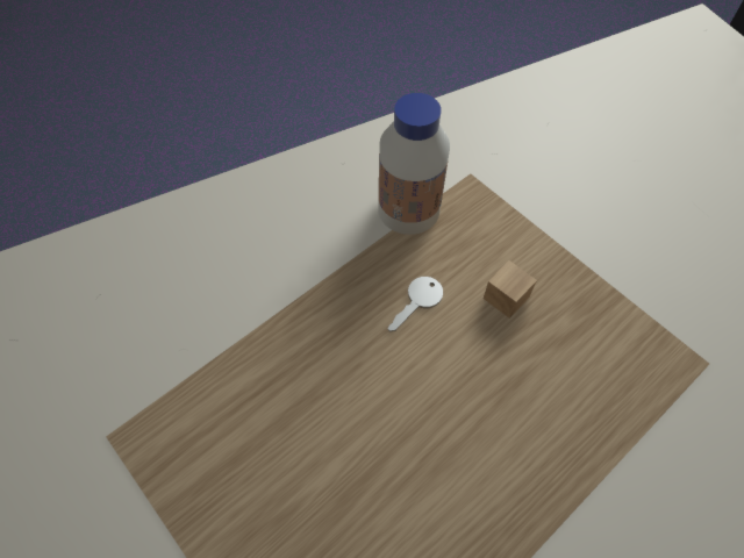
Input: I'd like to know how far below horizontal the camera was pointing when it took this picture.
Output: 58 degrees
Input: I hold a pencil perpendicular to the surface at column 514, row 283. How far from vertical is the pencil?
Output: 0 degrees
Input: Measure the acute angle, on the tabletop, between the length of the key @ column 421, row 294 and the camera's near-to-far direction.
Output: 24 degrees
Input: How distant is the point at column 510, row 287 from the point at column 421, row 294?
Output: 6.3cm
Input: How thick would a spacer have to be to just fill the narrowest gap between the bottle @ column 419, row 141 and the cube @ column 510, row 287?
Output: 6.8cm
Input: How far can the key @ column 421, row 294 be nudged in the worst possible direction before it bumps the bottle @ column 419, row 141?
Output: 4.0cm
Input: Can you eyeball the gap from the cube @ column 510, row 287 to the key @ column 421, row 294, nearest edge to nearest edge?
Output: 2.9cm
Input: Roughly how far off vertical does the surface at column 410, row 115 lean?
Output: 90 degrees
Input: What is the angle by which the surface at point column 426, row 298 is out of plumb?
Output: 90 degrees
